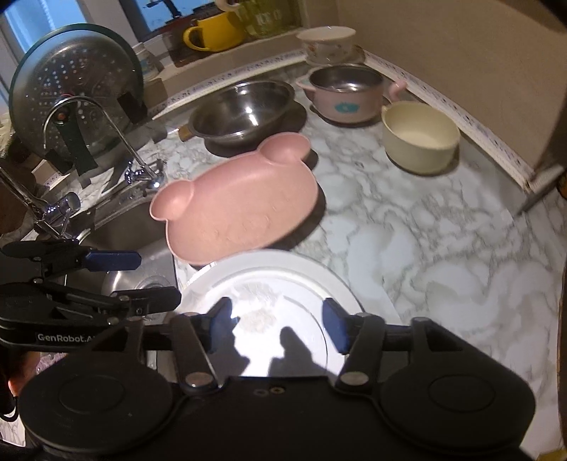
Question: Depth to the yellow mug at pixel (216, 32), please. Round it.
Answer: The range from the camera to the yellow mug at pixel (216, 32) is 39 centimeters.

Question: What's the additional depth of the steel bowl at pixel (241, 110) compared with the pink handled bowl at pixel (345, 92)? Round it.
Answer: The range offset of the steel bowl at pixel (241, 110) beyond the pink handled bowl at pixel (345, 92) is 13 centimeters.

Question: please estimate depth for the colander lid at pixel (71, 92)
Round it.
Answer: Relative to the camera, the colander lid at pixel (71, 92) sits at a depth of 34 centimeters.

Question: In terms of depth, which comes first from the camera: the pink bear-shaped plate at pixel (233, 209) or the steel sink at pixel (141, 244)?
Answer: Of the steel sink at pixel (141, 244) and the pink bear-shaped plate at pixel (233, 209), the one nearer the lens is the pink bear-shaped plate.

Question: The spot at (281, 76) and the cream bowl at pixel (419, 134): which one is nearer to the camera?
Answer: Measured from the camera, the closer of the spot at (281, 76) and the cream bowl at pixel (419, 134) is the cream bowl at pixel (419, 134).

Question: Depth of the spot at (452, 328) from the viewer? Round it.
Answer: The spot at (452, 328) lies at roughly 21 centimeters from the camera.

